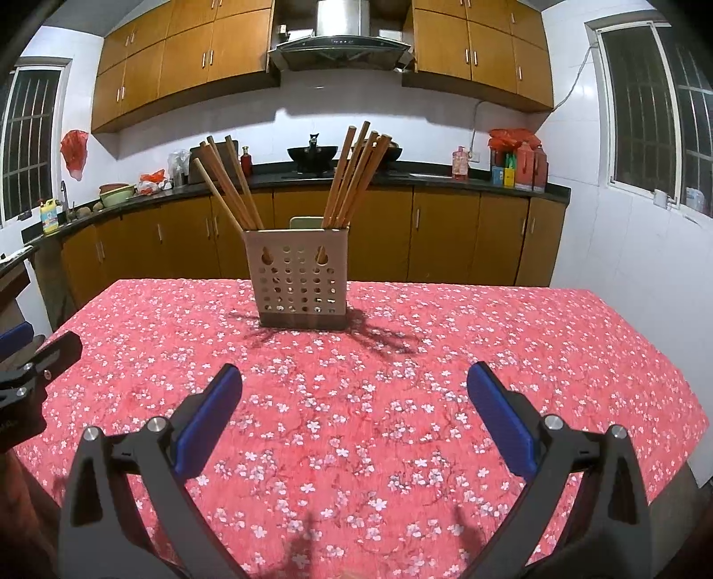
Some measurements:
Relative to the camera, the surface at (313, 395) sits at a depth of 270 millimetres.
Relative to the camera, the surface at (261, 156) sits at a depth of 1749 millimetres.
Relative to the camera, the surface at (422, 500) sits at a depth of 165 millimetres.
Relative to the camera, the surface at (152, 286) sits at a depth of 483 millimetres.
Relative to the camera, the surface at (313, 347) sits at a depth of 344 millimetres.
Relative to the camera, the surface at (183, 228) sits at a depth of 1384 millimetres.
